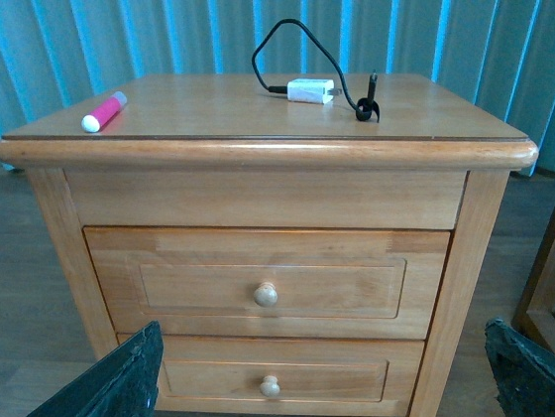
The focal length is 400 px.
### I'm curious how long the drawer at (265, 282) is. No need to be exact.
Approximately 0.37 metres.

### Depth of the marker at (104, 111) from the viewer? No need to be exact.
Looks like 0.38 metres.

